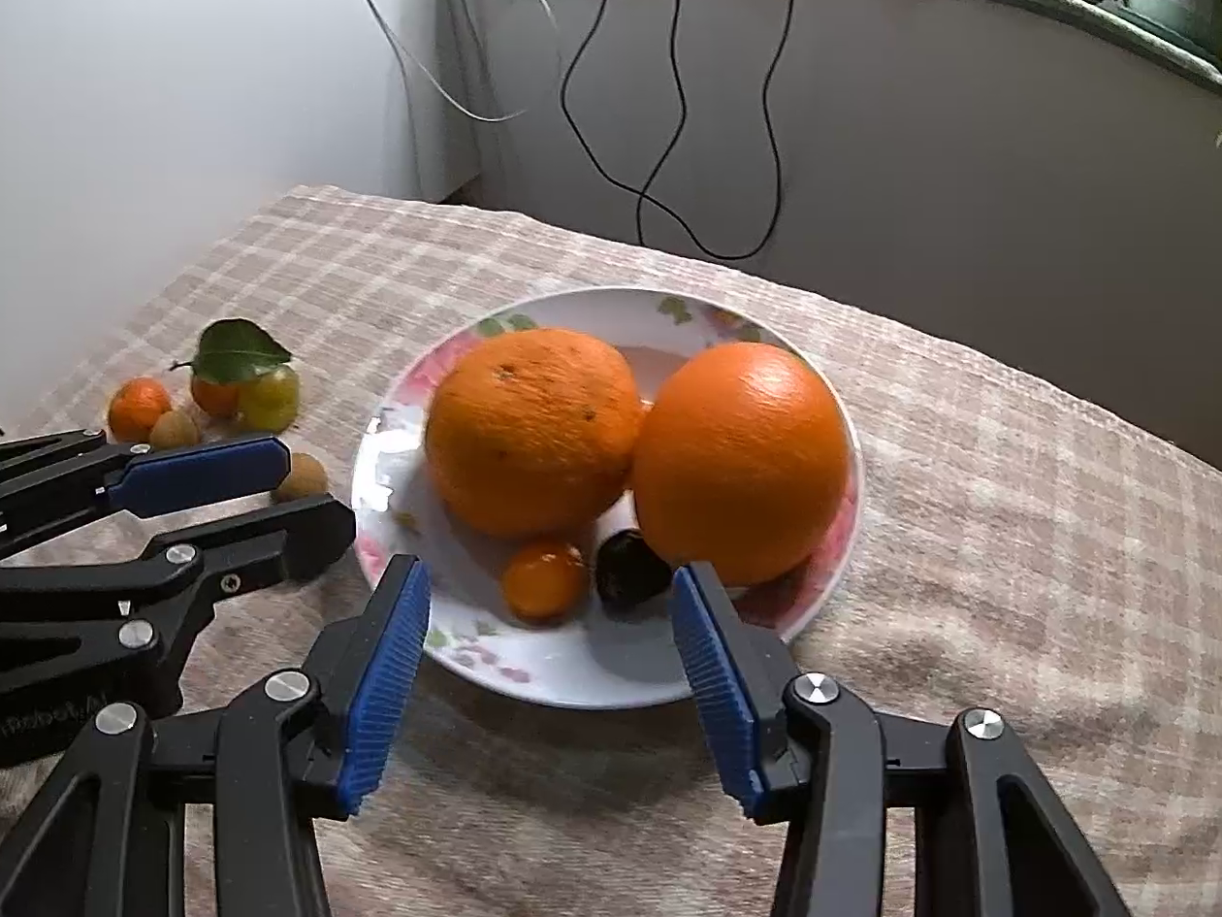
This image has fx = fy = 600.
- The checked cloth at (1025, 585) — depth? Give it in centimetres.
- 17 centimetres.
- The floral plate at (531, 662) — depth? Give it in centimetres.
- 16 centimetres.
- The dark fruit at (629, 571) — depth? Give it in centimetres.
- 18 centimetres.
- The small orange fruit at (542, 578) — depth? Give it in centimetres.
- 18 centimetres.
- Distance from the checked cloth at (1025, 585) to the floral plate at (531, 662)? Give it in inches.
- 7 inches.
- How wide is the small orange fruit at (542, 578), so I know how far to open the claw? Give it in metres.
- 0.03 metres.
